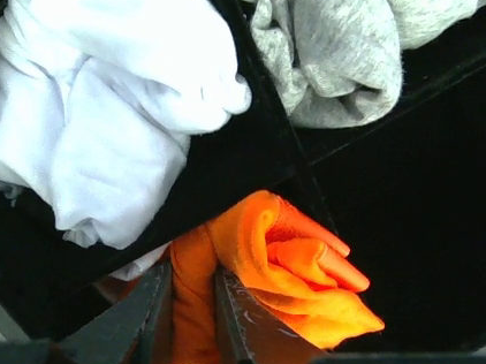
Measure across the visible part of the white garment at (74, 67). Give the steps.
Physical span: about 6.3 cm
Edges: (6, 9), (184, 160)
Span in the image = sqrt((184 - 6)^2 + (160 - 9)^2) = 233 px
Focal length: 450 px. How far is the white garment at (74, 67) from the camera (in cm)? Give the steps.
Distance = focal length * physical span / span in the image = 450 * 6.3 / 233 = 12.2 cm
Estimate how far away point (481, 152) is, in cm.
18.1
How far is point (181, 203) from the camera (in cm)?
13.4
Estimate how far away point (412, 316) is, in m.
0.157
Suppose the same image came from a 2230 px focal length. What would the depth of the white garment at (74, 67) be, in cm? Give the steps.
Distance = focal length * physical span / span in the image = 2230 * 6.3 / 233 = 60.3 cm
